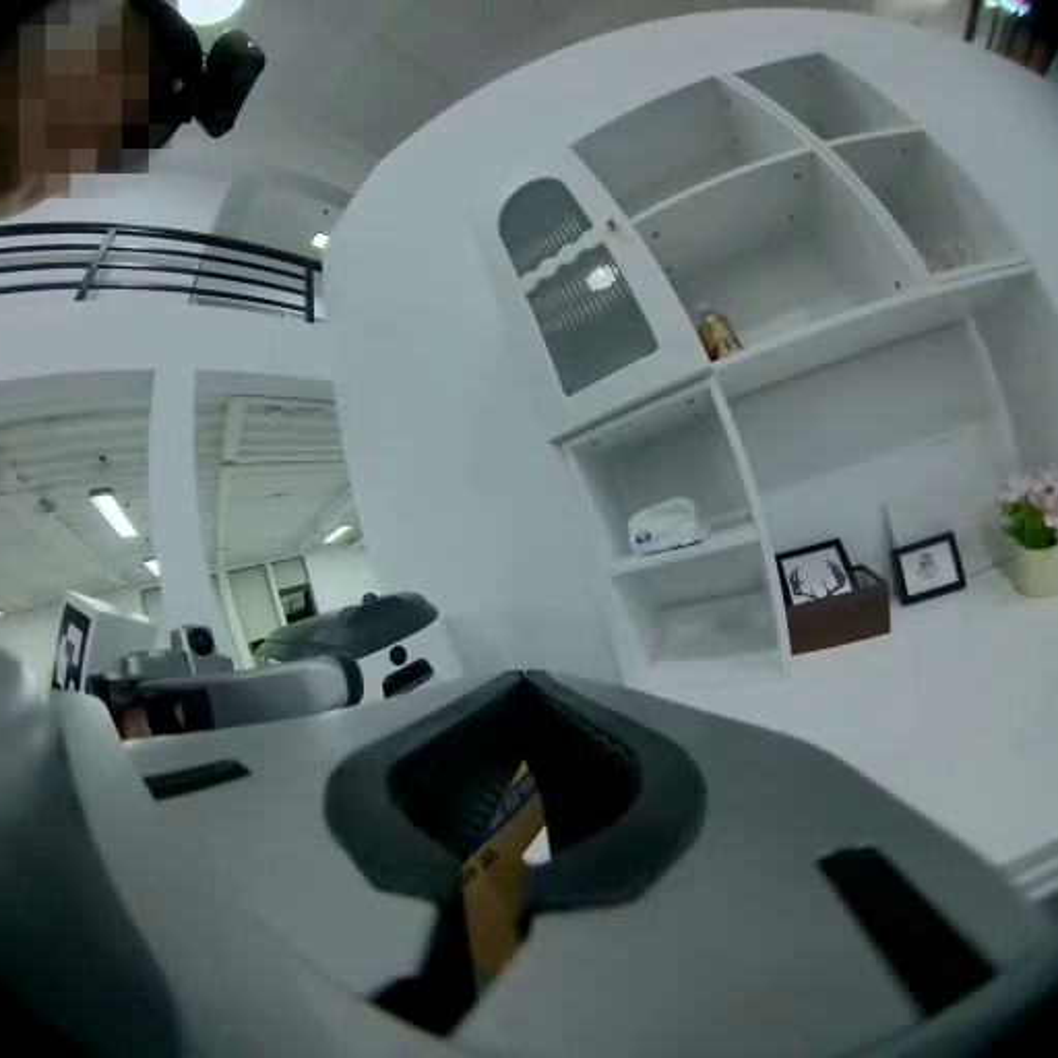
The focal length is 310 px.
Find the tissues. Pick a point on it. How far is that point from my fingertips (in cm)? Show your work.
Where the fingertips would meet: at (512, 671), depth: about 10.7 cm
Tissues: at (664, 527), depth: about 50.5 cm
Ahead = object depth - fingertip depth = 50.5 - 10.7 = 39.8 cm
Right of the fingertips: about 23.2 cm
Down from the fingertips: about -4.7 cm
Total distance = sqrt(ahead^2 + right^2 + down^2) = sqrt(39.8^2 + 23.2^2 + (-4.7)^2) = 46.3 cm
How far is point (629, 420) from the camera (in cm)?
49.5
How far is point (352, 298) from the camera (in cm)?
143.5
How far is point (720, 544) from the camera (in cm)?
43.9
